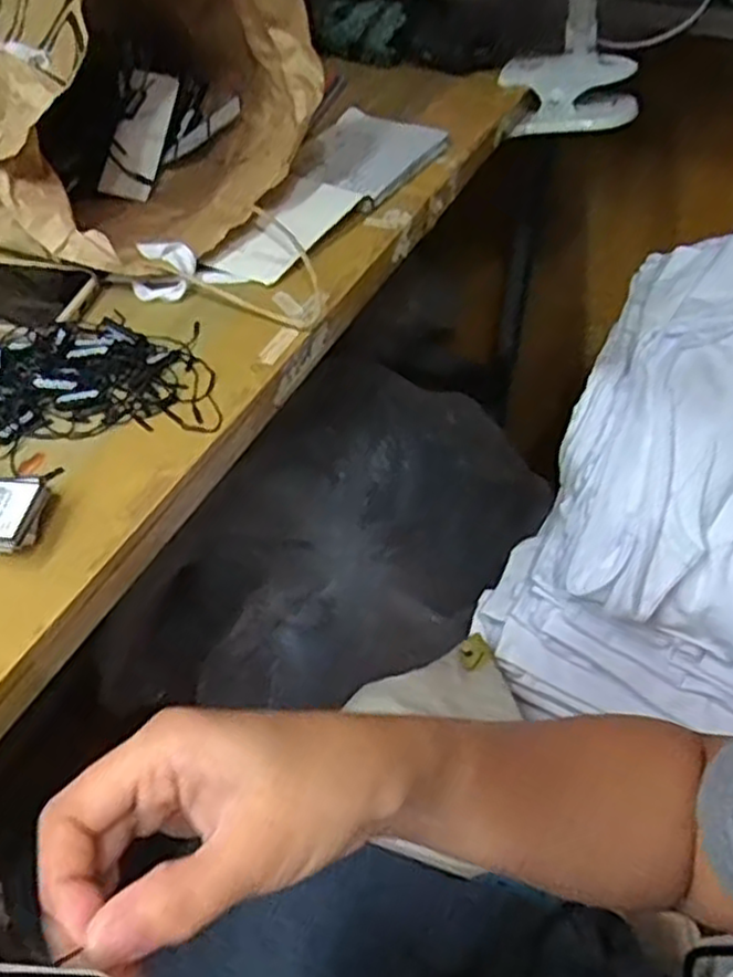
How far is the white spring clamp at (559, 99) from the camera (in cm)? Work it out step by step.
Edge pixels: (497, 80), (636, 71)
Physical span ~ 14.0 cm
Span in pixels = sqrt((636 - 497)**2 + (80 - 71)**2) = 139 px
Focal length ~ 810 px
Depth = focal length * physical span / span in pixels = 810 * 14.0 / 139 = 81.6 cm
